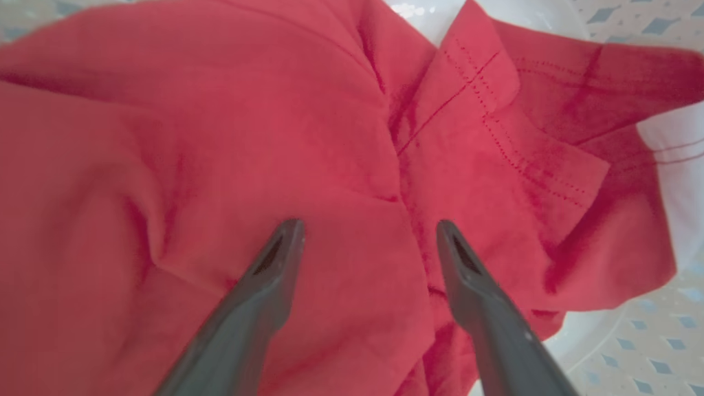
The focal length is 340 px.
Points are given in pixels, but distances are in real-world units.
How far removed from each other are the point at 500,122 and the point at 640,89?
0.177 feet

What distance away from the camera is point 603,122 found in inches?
5.00

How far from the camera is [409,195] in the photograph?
0.12 m

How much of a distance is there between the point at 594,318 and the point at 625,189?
0.211 feet

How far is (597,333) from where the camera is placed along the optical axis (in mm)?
143

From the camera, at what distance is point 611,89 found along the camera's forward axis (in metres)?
0.13

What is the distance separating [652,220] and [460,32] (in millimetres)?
101

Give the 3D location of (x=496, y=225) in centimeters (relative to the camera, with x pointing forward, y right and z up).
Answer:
(12.6, 5.6, -1.1)

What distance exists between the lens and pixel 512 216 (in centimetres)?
12.7

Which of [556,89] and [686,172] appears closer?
[686,172]

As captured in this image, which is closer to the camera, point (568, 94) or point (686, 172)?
point (686, 172)

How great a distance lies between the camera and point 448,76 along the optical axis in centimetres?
11.8

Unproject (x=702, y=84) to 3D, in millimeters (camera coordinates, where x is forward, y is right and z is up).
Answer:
(106, 121, 40)

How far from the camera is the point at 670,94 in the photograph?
114mm

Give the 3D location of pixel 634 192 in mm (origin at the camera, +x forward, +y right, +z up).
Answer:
(120, 108, 2)

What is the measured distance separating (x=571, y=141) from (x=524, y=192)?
0.095 ft

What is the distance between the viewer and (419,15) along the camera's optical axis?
128 millimetres

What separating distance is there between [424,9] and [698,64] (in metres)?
0.10

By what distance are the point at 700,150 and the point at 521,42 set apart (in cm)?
7.3

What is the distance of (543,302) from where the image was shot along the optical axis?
0.12 meters
